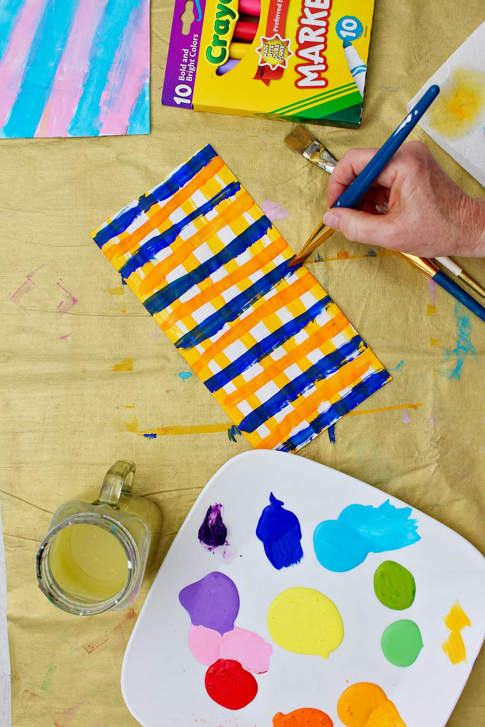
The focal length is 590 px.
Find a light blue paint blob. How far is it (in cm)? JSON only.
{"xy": [363, 535], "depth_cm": 45.6}
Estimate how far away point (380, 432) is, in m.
0.476
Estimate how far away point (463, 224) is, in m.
0.436
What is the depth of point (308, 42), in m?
0.460
